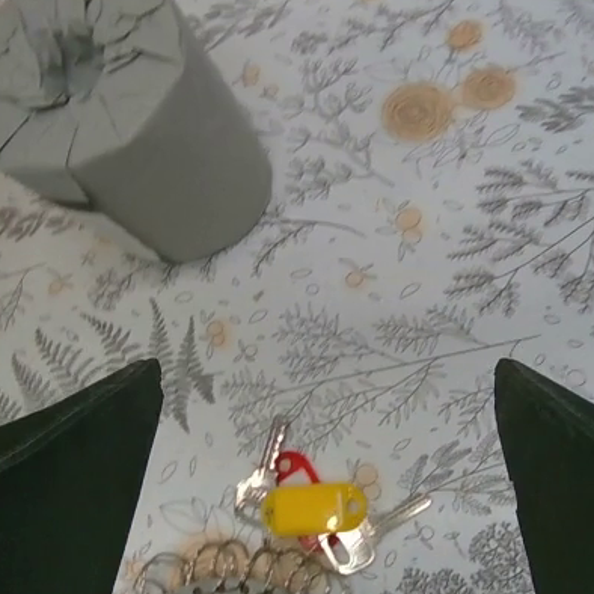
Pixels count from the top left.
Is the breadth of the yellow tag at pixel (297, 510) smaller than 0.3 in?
Nope.

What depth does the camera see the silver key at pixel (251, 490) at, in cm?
Roughly 28.5 cm.

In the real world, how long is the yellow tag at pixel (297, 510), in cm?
Roughly 4.9 cm.

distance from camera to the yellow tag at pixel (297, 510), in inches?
Roughly 10.5 in.

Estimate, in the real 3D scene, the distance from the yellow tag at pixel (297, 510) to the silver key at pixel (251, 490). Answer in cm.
Roughly 3.0 cm.

